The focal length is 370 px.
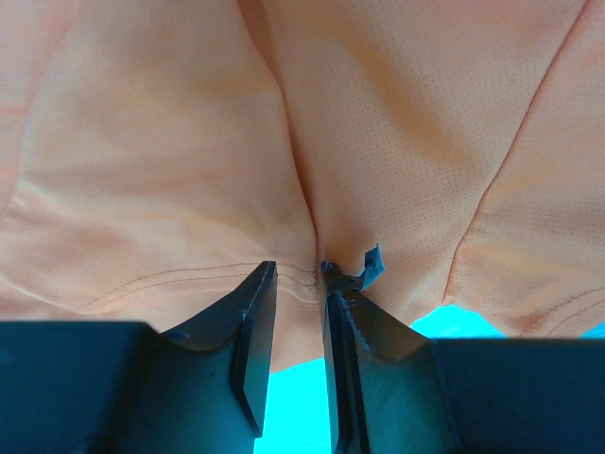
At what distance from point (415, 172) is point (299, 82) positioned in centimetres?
4.9

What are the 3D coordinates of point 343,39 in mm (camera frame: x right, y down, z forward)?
(12, -55, 108)

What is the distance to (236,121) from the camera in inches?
5.27

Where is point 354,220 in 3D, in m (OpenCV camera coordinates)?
(0.020, -0.002, 0.142)

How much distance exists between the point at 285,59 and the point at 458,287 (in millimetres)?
118

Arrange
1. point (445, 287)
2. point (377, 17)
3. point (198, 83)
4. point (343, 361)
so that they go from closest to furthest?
point (343, 361) → point (377, 17) → point (198, 83) → point (445, 287)

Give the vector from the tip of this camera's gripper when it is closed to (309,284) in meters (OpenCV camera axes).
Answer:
(0.005, 0.009, 0.027)

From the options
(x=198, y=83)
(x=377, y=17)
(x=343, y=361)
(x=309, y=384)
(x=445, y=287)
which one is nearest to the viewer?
(x=343, y=361)

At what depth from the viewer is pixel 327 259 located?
0.156 m

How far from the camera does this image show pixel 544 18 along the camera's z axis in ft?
0.315

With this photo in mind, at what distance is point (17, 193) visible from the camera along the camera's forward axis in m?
0.167

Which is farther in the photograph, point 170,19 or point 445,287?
point 445,287

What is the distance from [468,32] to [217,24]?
0.073 metres

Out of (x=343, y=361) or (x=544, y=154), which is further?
(x=544, y=154)

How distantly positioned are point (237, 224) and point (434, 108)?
0.295 feet

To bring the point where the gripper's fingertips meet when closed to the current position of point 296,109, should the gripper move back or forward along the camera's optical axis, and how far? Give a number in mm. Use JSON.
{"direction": "back", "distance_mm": 22}

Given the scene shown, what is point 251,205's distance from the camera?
0.506 ft

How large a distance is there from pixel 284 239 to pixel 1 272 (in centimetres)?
15.6

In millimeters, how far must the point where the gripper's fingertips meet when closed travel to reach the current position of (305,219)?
22

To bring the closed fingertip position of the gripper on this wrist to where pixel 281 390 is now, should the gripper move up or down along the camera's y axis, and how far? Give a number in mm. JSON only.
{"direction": "down", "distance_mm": 89}

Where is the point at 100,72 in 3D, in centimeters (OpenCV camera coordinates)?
(-7.0, -5.3, 12.6)

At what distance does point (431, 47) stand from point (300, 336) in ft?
0.507

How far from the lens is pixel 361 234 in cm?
14.4

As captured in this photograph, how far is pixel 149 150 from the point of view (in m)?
0.146

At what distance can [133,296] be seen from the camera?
20.4 cm

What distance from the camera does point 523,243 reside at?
140 mm

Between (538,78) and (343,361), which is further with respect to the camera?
(538,78)
